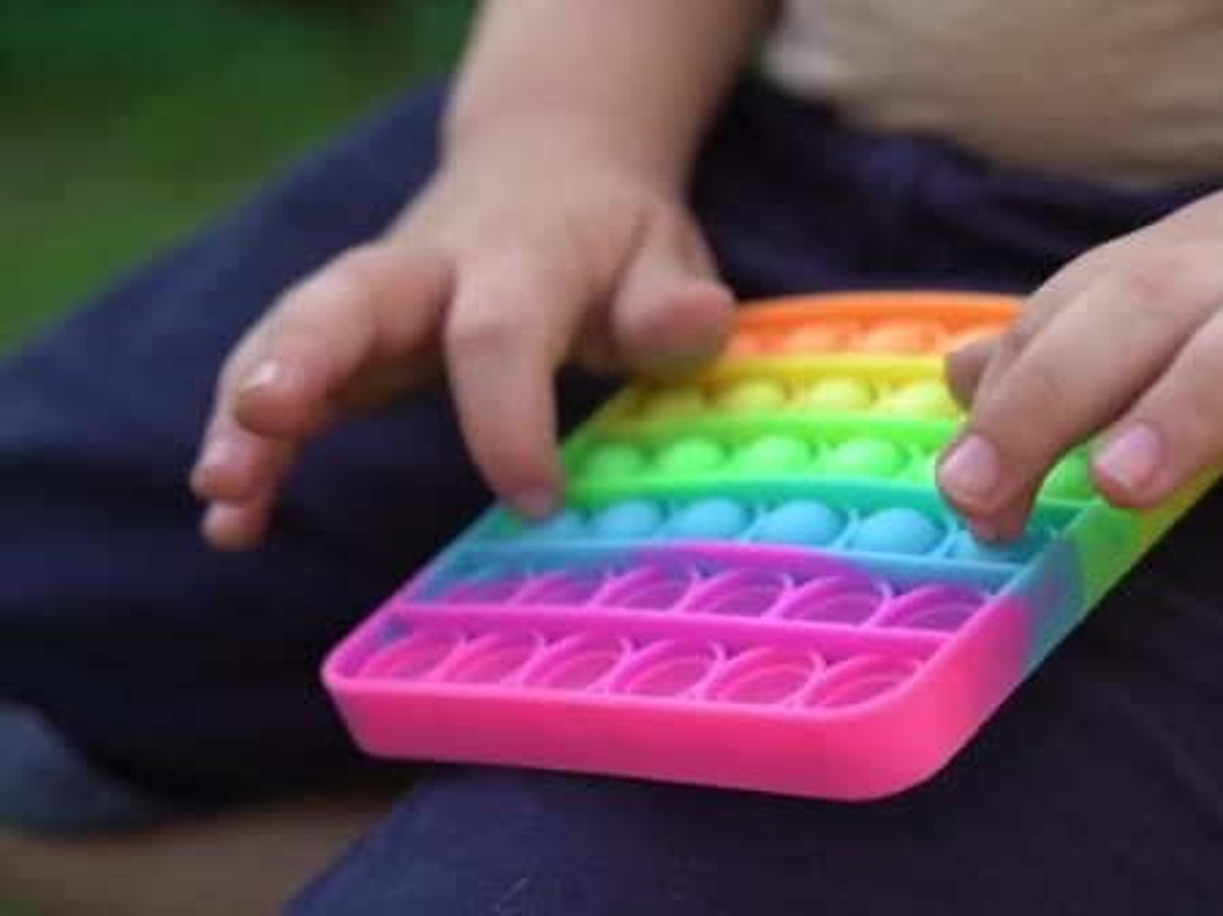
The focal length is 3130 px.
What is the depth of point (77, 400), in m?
0.75
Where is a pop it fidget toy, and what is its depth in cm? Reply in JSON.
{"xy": [748, 580], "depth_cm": 59.3}
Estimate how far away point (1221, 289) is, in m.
0.53
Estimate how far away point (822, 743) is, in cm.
53.0
